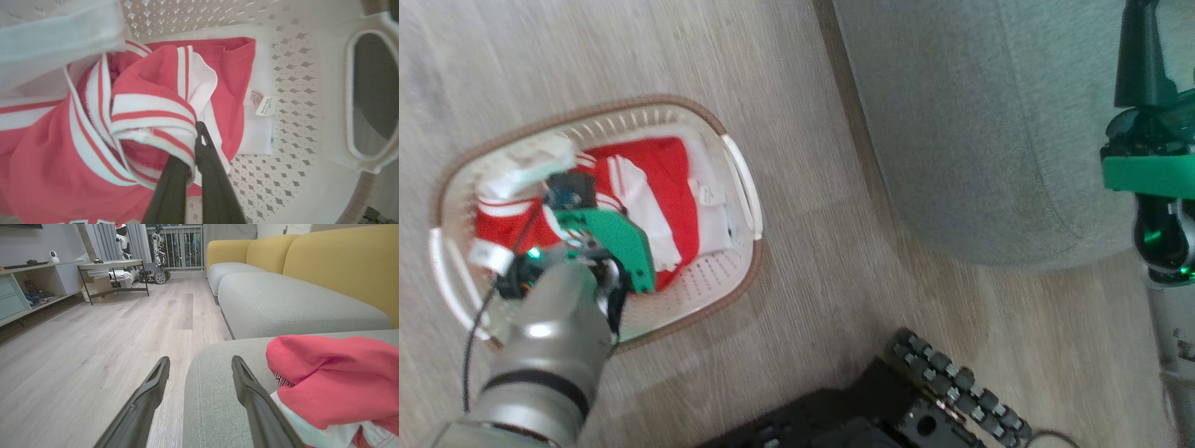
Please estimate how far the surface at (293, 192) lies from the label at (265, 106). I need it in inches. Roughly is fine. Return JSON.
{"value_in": 4}
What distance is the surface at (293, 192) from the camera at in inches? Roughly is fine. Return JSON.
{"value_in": 6}
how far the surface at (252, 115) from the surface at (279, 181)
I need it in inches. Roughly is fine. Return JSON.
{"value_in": 3}
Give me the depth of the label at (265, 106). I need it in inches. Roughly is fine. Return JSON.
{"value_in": 7}
